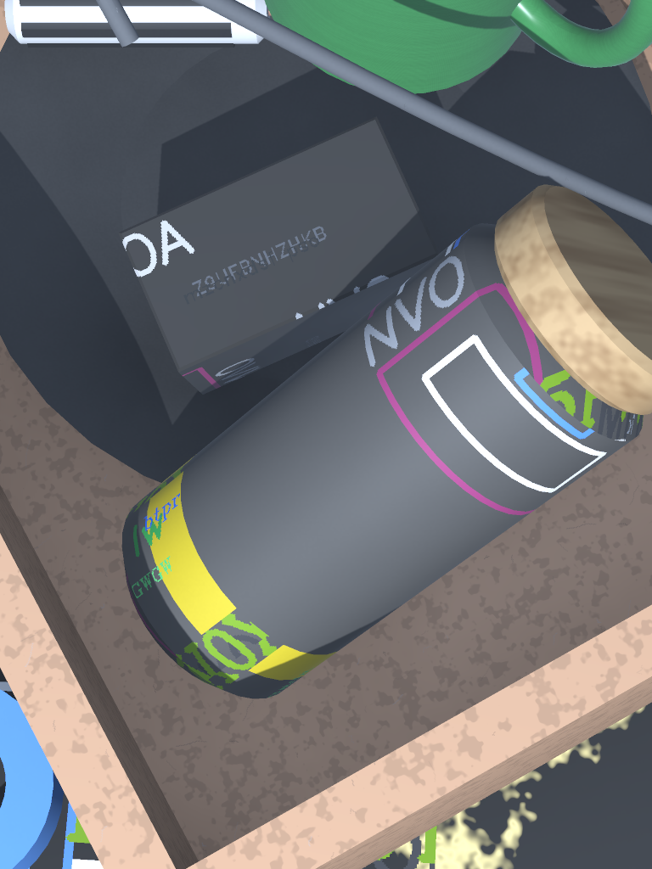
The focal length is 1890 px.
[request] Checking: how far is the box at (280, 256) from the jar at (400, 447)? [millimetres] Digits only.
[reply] 86
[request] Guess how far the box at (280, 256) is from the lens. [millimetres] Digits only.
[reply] 490
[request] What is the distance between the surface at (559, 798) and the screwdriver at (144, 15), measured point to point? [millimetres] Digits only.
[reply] 247
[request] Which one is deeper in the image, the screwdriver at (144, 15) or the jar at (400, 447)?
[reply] screwdriver
